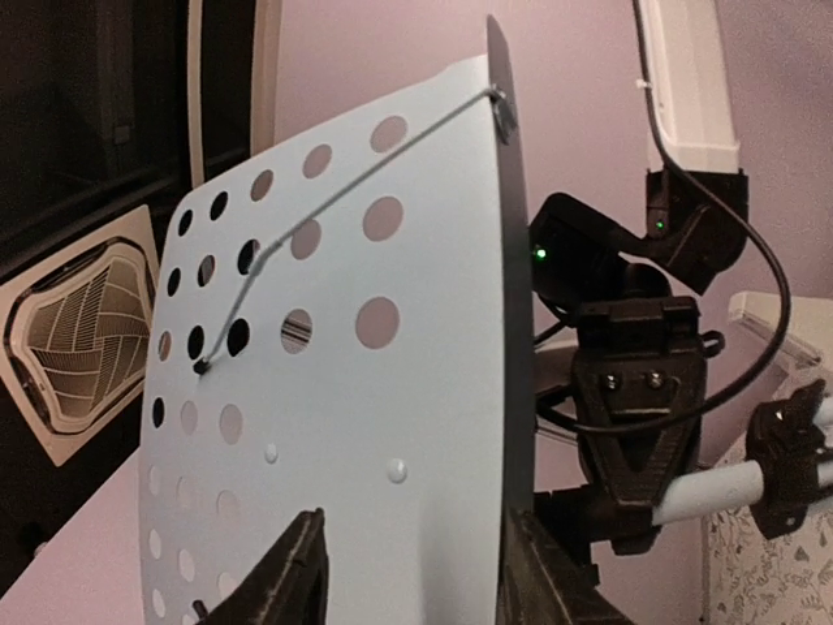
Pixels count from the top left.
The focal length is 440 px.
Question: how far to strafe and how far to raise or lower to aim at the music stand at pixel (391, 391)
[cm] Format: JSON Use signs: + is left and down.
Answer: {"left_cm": 0.8, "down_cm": 0.0}

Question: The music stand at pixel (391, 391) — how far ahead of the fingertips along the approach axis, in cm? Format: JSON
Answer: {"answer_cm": 5.5}

